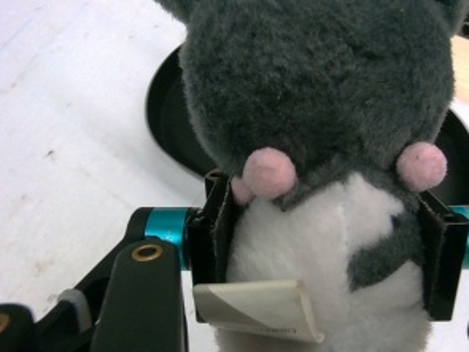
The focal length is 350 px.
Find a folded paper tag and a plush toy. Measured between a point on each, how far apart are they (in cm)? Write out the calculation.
Folded paper tag: at (256, 311), depth: about 7.2 cm
Plush toy: at (320, 131), depth: about 7.2 cm
Difference in the image plane: about 4.0 cm
Depth difference = 7.2 - 7.2 = 0.0 cm
Total distance = sqrt(difference in the image plane^2 + depth difference^2) = sqrt(4.0^2 + 0.0^2) = 4.0 cm
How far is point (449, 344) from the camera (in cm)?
24.6
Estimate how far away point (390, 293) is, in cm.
7.9
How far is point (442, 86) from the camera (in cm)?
7.5
